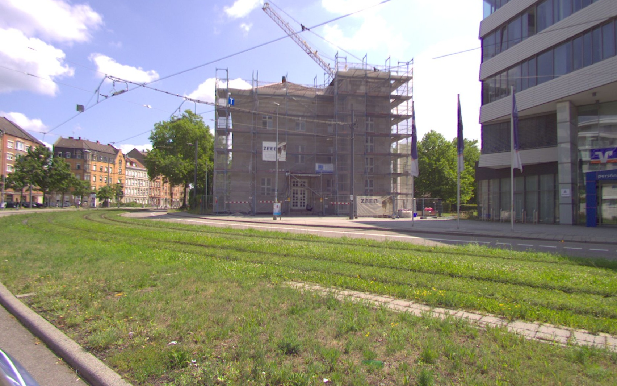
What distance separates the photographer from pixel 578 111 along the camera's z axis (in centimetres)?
2633

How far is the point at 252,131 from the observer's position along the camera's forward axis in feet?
120

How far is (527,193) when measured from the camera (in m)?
30.4

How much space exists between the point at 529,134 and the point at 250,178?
25372 mm

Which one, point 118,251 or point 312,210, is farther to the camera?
point 312,210

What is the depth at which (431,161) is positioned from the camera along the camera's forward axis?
6349cm

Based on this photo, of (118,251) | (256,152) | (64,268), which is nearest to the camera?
(64,268)

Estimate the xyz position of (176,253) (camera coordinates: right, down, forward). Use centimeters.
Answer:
(-345, 153, 940)

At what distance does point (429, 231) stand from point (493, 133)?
17551mm

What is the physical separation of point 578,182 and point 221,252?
2665cm

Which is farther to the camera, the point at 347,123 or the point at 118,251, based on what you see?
the point at 347,123

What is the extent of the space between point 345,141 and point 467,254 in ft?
98.2

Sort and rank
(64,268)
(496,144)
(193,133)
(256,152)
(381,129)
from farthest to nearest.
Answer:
(193,133)
(381,129)
(256,152)
(496,144)
(64,268)

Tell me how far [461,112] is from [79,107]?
63.1 feet

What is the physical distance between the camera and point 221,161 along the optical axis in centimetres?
3586

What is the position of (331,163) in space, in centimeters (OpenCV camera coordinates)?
(258, -315, 3989)

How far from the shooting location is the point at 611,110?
24.9m

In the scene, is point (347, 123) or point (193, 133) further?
point (193, 133)

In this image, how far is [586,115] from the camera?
2742 cm

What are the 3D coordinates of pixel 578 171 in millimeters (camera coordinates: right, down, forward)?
(19017, -1471, 25825)

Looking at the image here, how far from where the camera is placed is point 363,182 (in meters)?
38.7

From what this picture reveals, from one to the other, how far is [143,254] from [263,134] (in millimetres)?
29028

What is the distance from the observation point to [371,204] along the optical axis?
3297cm
